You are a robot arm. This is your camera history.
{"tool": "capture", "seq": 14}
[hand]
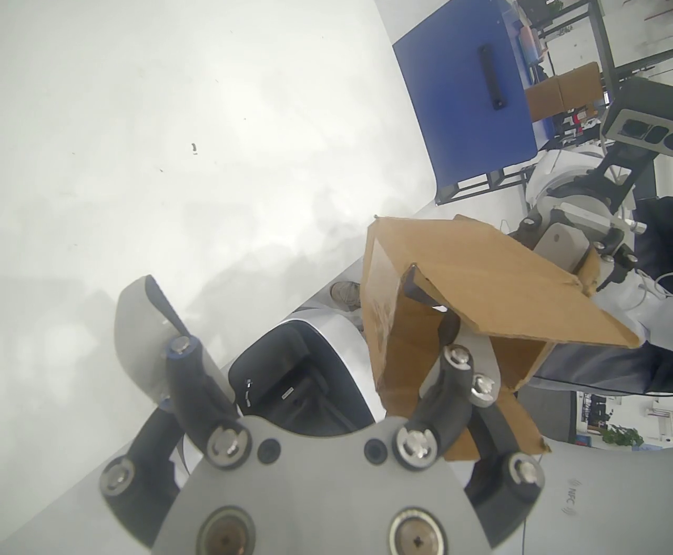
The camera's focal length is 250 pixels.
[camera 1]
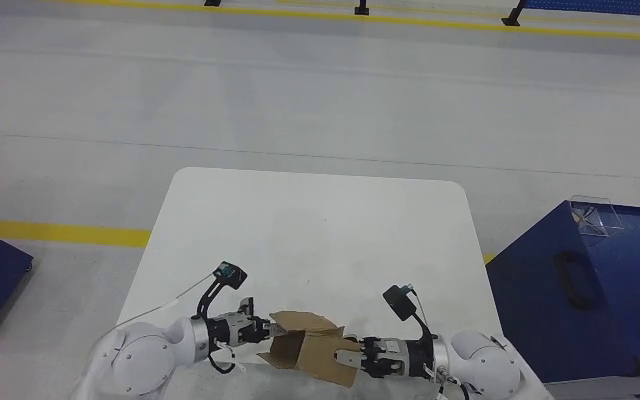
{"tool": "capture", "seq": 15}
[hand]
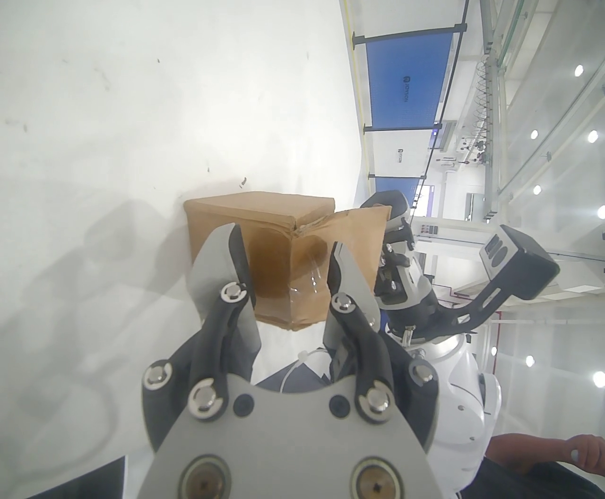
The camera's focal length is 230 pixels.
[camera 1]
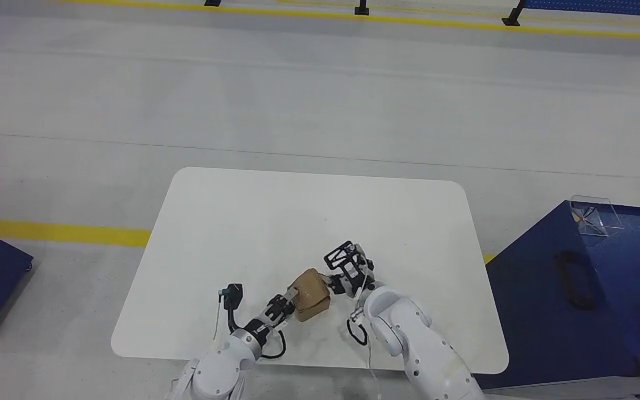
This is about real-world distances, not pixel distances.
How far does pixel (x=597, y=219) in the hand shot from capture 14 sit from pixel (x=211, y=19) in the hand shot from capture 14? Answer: Roughly 17.4 in.
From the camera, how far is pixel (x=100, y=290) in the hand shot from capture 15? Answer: Roughly 4.3 in.
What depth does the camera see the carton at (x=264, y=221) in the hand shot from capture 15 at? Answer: Roughly 4.4 in.
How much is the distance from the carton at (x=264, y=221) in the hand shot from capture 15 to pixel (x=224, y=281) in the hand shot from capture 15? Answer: Roughly 1.5 in.
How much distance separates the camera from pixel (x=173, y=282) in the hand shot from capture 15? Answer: Roughly 5.8 in.
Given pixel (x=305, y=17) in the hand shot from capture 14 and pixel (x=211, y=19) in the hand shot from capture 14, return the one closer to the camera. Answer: Pixel (x=211, y=19) in the hand shot from capture 14.
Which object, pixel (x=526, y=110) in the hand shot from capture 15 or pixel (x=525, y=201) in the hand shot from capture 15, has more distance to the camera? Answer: Pixel (x=525, y=201) in the hand shot from capture 15.
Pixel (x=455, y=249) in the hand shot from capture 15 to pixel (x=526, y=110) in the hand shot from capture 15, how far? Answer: Roughly 157.5 in.
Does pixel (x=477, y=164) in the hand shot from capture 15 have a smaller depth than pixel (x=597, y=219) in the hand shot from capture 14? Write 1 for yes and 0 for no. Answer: 0
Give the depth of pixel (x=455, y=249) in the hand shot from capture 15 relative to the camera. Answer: Roughly 258.6 in.
